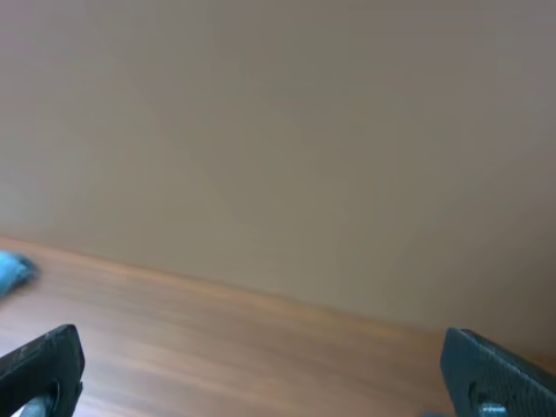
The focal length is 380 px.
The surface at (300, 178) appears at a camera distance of 47.1 centimetres.
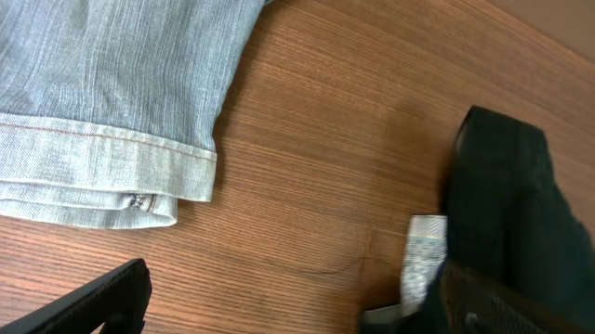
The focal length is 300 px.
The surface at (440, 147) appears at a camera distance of 29.1 centimetres.
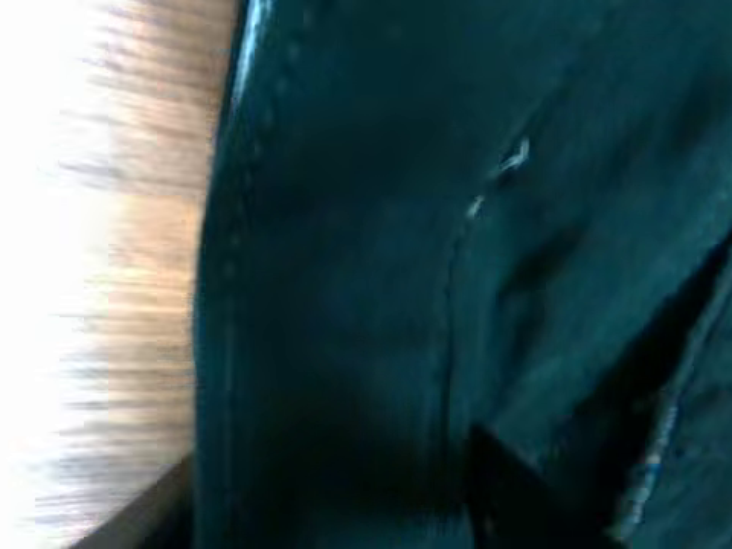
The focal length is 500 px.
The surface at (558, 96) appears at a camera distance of 8.8 centimetres.
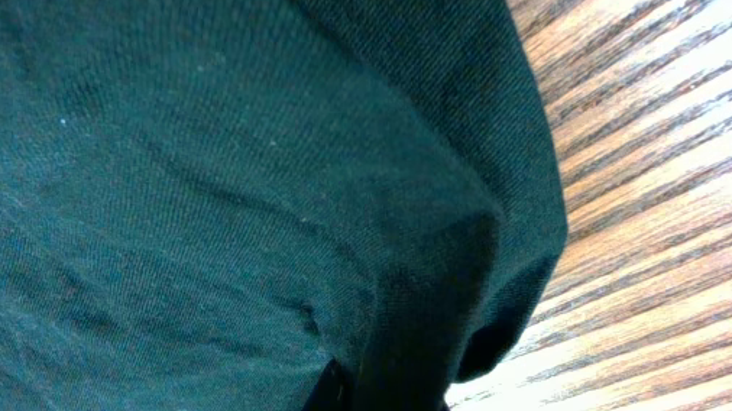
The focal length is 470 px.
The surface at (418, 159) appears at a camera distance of 6.5 centimetres.
